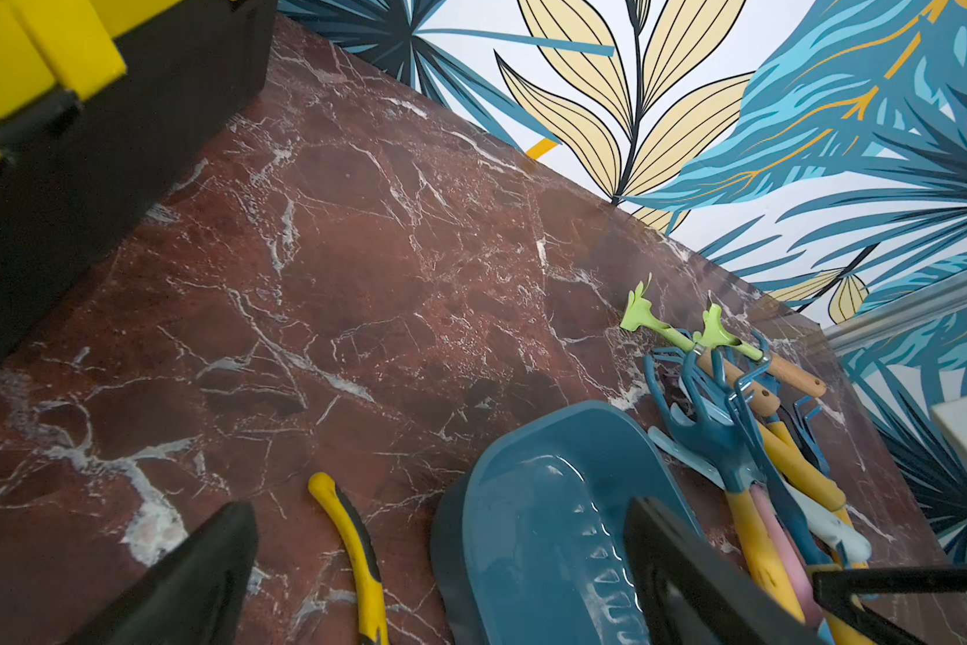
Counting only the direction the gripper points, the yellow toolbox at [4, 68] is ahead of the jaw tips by 0.058 m.
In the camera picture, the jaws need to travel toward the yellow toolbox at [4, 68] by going up.
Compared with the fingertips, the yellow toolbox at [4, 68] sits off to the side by 0.118 m left.
